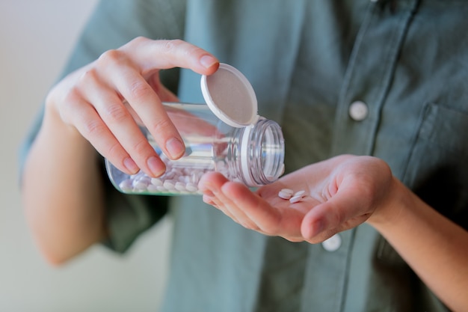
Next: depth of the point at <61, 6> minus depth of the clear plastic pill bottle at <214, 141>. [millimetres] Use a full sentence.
Depth-wise, the point at <61, 6> exceeds the clear plastic pill bottle at <214, 141> by 207 mm.
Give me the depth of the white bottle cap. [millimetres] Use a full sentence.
The camera's distance to the white bottle cap comes out to 460 mm.
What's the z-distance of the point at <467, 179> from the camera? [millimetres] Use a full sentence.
Along the camera's viewing axis, the point at <467, 179> is 549 mm out.
